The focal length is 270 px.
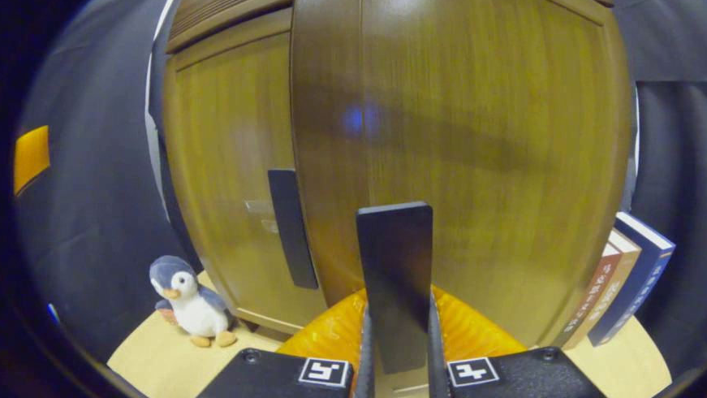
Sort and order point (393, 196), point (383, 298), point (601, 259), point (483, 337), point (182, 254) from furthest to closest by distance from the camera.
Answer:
point (182, 254) → point (601, 259) → point (393, 196) → point (383, 298) → point (483, 337)

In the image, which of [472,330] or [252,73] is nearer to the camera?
[472,330]

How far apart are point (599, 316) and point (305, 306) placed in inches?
19.20

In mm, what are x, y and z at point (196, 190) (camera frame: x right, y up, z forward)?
(-218, 11, 312)

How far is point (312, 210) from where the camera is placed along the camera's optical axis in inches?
5.81

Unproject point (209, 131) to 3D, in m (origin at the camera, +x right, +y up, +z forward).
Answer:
(-0.176, 0.088, 0.268)

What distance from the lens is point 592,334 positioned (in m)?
0.278

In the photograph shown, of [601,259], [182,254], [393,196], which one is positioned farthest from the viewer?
[182,254]

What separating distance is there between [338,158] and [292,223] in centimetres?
12.2

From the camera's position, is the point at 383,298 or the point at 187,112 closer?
the point at 383,298

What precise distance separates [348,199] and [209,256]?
1.118 feet

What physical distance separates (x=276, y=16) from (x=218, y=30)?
0.089m

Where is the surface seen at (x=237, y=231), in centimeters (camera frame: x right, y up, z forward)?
(-15.6, -4.8, 32.1)

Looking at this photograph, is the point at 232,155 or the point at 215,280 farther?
the point at 215,280

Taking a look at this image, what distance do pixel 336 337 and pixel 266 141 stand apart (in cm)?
22.1

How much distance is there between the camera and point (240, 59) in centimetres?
22.4

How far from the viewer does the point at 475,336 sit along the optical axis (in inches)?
3.19

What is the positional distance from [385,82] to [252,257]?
0.314 m

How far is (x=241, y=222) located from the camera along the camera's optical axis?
31.2cm

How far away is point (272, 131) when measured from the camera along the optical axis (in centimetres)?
24.6

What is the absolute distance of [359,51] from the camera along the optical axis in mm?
111

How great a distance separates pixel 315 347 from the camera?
8.5 cm

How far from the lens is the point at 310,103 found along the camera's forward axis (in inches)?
4.89
